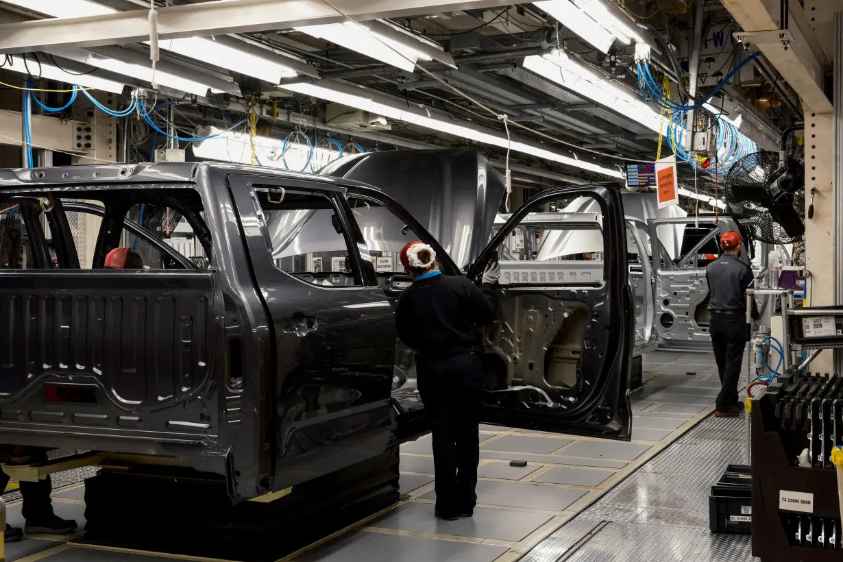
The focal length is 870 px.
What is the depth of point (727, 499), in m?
4.910
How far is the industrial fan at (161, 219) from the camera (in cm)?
719.5
